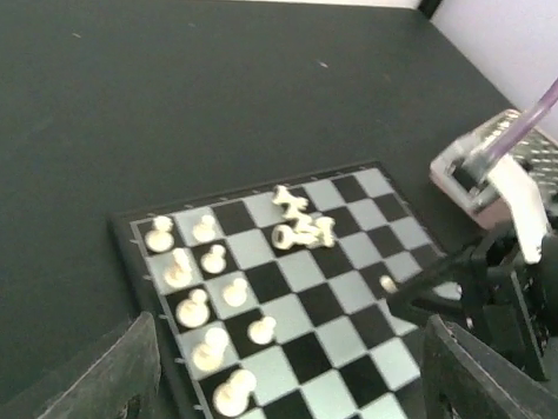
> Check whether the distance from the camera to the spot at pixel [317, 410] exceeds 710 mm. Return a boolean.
false
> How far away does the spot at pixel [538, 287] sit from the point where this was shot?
around 24.5 cm
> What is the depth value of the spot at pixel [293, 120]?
around 51.1 cm
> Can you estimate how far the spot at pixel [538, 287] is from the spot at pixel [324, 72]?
around 41.7 cm
